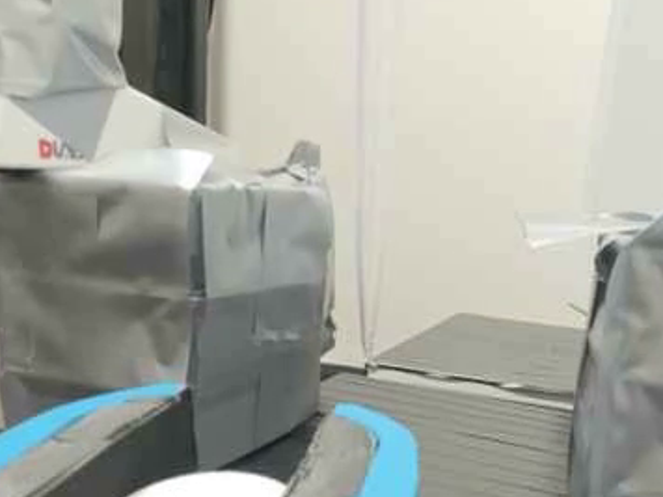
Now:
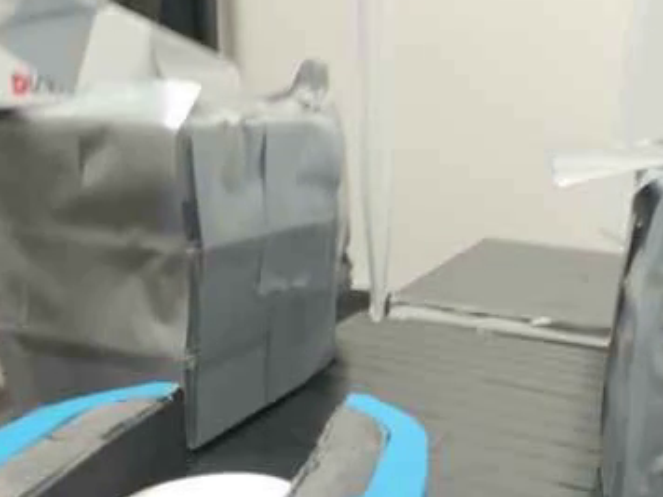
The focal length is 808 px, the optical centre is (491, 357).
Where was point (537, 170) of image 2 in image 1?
[507, 254]
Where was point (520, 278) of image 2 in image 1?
[491, 347]
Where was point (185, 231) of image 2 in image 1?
[191, 281]
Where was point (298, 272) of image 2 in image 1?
[289, 327]
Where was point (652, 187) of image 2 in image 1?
[612, 246]
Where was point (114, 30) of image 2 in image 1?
[131, 107]
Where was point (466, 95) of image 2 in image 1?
[441, 184]
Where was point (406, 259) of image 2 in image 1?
[380, 337]
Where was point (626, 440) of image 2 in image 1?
[590, 470]
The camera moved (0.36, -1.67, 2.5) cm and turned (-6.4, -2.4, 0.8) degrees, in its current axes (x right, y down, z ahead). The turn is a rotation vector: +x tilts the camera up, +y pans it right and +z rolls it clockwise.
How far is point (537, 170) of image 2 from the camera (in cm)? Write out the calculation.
Same point in image 1: (507, 254)
Lens distortion: small
With the camera's turn undone = (507, 254) rotated by (6.4, 2.4, -0.8) degrees = (540, 160)
Disparity in y = 160 - 170 = -10 px
Pixels from centre = 160 - 357 = -197 px
Depth = (focal length · move down - pixels from centre · move ahead) / disparity = (808 · (-1.67) - (-197) · 2.5) / (-10) = (-1349.36 - (-492.5)) / (-10) = -856.86 / (-10) = 85.7 cm
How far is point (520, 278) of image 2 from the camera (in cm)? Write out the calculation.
Same point in image 1: (491, 347)
Lens distortion: small
With the camera's turn undone = (491, 347) rotated by (6.4, 2.4, -0.8) degrees = (524, 256)
Disparity in y = 256 - 278 = -22 px
Pixels from centre = 256 - 357 = -101 px
Depth = (focal length · move down - pixels from centre · move ahead) / disparity = (808 · (-1.67) - (-101) · 2.5) / (-22) = (-1349.36 - (-252.5)) / (-22) = -1096.86 / (-22) = 49.9 cm
